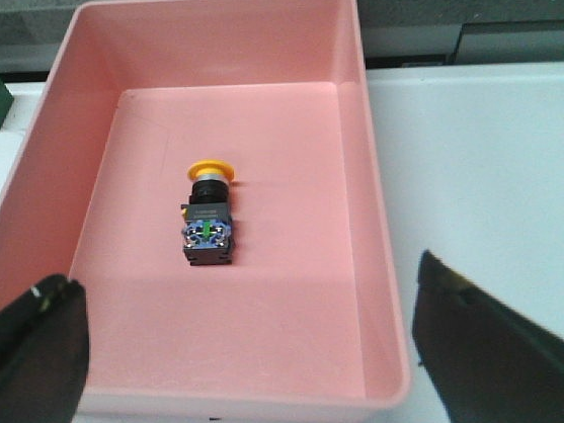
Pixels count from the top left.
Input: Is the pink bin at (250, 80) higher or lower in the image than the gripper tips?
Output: higher
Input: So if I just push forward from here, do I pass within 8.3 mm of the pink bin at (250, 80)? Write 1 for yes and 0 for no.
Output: 0
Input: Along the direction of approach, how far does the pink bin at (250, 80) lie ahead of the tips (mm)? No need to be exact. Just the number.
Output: 390
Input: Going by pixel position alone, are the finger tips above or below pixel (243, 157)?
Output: below
